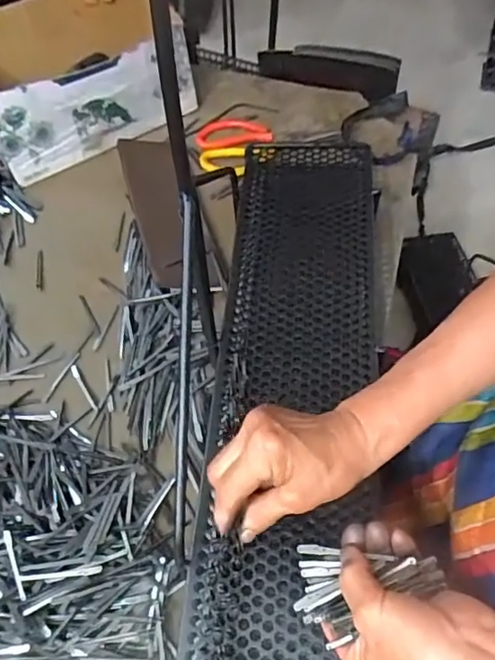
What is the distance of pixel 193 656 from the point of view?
0.345 meters

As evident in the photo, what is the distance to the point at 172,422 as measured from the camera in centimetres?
53.3

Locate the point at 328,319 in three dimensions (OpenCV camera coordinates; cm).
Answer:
(7.7, 0.0, 52.8)

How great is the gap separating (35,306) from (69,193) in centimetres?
21.3

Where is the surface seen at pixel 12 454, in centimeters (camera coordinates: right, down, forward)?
(-22.4, 12.7, 50.0)

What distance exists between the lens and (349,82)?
83.8 centimetres

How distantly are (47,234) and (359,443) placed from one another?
1.769 feet

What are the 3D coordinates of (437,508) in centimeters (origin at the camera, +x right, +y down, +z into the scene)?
(15.8, 15.5, 42.8)

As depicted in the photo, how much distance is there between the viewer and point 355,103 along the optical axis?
82.2cm

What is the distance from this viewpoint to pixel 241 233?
609 mm

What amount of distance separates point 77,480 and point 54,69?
0.712m

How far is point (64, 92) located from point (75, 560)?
0.574 meters

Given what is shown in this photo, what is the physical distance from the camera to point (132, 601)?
41.5 centimetres

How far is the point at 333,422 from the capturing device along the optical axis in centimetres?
36.3

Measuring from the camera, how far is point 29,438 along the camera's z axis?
52.4 cm

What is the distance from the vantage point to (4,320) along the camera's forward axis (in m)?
0.634
